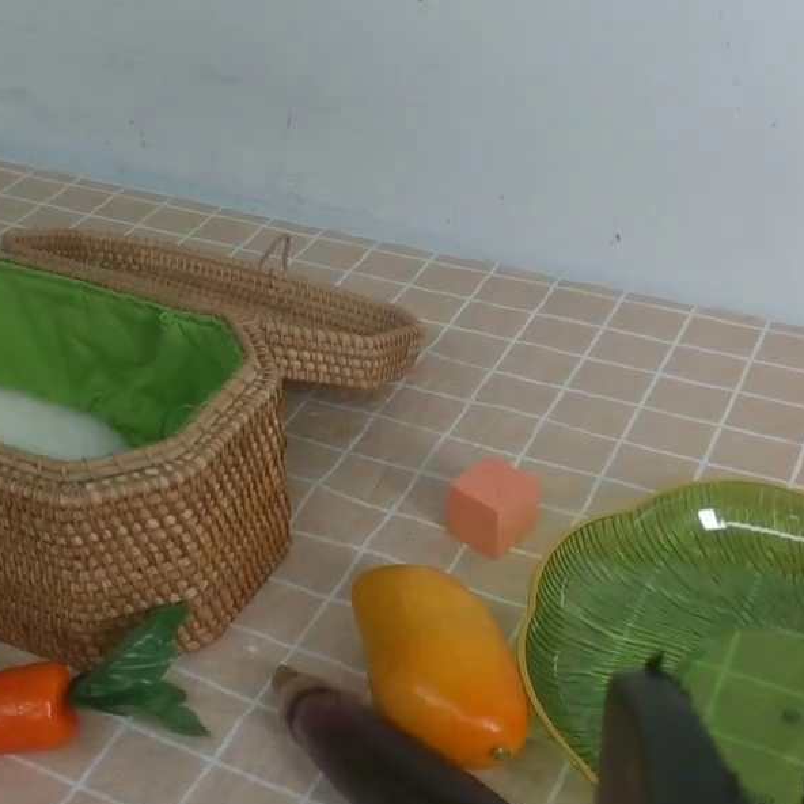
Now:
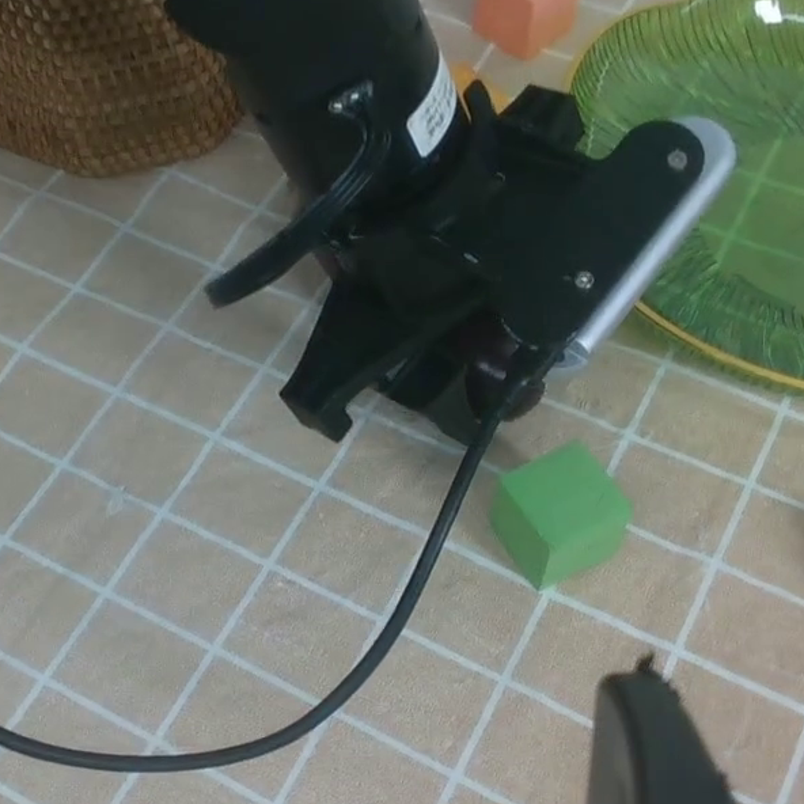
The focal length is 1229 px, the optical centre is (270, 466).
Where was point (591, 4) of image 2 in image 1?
[551, 507]
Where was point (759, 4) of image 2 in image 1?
[702, 513]
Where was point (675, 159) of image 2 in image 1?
moved
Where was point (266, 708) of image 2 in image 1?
out of view
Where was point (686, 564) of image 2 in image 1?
out of view
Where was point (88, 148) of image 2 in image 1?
[95, 650]
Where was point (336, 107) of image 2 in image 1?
moved
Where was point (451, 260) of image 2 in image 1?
moved
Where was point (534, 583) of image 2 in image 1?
out of view
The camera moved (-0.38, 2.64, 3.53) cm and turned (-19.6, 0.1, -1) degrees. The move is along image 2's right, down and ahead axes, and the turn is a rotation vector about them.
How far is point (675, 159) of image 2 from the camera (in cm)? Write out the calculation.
In image 1: it moved, so can't triangulate
Estimated depth ~ 35.1 cm
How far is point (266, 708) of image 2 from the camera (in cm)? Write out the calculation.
In image 1: out of view, so can't triangulate
Estimated depth ~ 43.8 cm
